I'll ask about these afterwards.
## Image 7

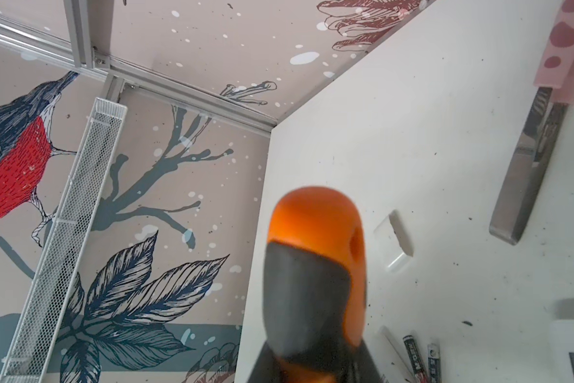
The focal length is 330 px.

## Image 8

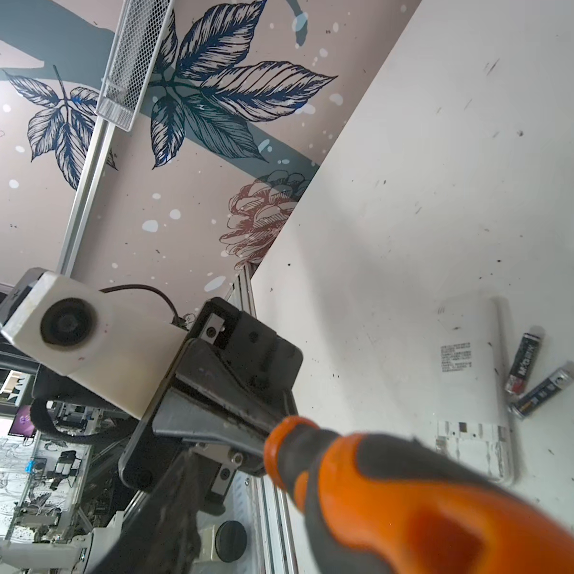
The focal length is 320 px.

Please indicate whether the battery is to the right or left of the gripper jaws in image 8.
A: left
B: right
B
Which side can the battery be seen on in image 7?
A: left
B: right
B
